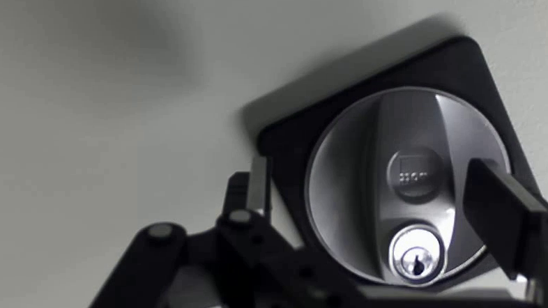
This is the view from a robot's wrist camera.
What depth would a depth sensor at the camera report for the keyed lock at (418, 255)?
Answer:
About 0.169 m.
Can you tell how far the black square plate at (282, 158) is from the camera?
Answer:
About 0.175 m.
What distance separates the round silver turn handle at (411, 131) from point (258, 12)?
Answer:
About 0.068 m.
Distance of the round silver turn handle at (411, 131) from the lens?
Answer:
About 0.165 m.
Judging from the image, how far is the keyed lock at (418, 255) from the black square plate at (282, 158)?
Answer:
About 0.059 m.
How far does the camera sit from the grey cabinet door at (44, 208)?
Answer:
About 0.182 m.
